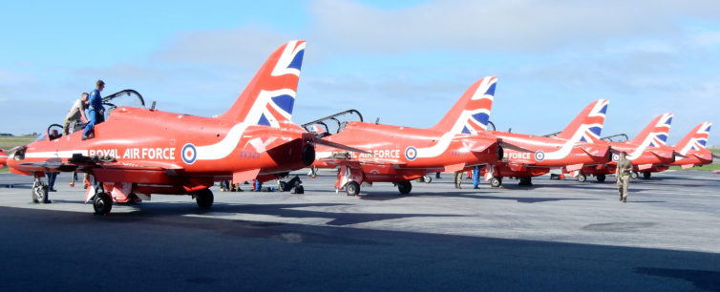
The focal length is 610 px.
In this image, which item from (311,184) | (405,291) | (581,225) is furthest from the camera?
(311,184)

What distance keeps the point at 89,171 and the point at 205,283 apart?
8.72 meters

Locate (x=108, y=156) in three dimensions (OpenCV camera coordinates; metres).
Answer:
(-6.35, 0.25, 15.37)

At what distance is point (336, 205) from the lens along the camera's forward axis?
1839 centimetres

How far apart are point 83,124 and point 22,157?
2184mm

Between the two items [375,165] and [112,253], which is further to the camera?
[375,165]

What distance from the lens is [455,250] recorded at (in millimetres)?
9359

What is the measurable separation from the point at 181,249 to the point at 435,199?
42.8 ft

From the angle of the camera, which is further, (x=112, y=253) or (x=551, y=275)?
(x=112, y=253)

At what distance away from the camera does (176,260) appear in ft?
27.1

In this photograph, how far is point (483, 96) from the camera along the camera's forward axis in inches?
961

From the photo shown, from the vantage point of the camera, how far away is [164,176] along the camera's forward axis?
47.7 ft

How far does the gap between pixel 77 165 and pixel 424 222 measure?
7.89 metres

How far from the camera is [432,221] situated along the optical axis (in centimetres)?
1371

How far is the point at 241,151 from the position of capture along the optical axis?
1384cm

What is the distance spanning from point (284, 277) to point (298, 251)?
6.36 feet

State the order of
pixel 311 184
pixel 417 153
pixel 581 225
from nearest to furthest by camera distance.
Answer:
pixel 581 225
pixel 417 153
pixel 311 184

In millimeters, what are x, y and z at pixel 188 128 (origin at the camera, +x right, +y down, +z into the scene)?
(-4106, -423, 14586)

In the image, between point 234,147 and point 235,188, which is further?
point 235,188

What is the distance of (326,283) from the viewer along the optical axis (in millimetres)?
6797

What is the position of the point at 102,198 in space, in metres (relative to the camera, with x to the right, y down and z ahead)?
(-6.07, 1.23, 14.36)

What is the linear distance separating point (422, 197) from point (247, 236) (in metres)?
12.7

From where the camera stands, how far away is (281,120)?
587 inches
